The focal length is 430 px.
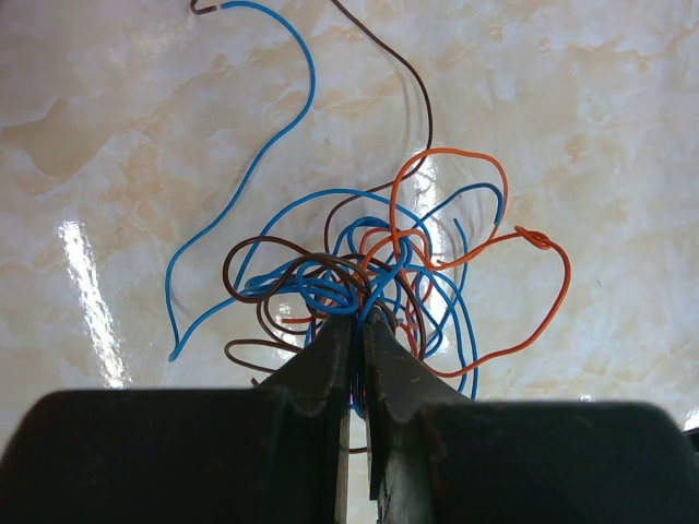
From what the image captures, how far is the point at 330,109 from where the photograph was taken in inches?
8.17

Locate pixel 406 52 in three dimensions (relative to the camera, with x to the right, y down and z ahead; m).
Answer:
(0.026, -0.104, 0.210)

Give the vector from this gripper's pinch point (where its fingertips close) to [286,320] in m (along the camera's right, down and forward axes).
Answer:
(-0.037, 0.011, 0.073)

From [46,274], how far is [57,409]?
0.200m

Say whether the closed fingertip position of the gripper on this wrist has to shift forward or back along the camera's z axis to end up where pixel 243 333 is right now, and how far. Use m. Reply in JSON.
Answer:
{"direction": "forward", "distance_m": 0.070}

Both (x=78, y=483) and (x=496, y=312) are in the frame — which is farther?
(x=496, y=312)

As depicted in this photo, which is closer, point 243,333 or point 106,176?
point 106,176

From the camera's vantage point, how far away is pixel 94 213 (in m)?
0.194

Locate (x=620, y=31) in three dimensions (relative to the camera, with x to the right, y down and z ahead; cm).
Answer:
(14.6, -12.7, 23.2)

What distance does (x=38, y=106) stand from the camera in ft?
0.595

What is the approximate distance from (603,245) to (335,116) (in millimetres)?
177

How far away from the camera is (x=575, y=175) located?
0.797 ft

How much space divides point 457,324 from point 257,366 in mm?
114

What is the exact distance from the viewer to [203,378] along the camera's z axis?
0.720 ft

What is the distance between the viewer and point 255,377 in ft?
0.751

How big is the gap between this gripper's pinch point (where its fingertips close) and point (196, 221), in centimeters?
10.2

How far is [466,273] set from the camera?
0.788 feet

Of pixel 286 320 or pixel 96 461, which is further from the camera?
pixel 286 320

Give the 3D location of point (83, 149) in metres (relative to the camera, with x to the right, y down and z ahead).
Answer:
(-0.121, -0.051, 0.188)

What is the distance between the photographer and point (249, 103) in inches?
7.84

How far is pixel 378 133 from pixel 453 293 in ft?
0.317

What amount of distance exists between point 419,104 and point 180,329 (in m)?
0.165

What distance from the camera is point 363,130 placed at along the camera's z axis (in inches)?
8.38

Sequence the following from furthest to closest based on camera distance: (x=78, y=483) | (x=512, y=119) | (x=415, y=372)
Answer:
1. (x=512, y=119)
2. (x=415, y=372)
3. (x=78, y=483)

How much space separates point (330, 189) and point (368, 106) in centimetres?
4.5

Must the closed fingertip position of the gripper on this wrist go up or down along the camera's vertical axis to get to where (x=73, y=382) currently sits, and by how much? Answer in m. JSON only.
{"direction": "down", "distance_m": 0.040}

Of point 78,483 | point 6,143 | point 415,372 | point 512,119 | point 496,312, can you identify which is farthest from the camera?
point 496,312
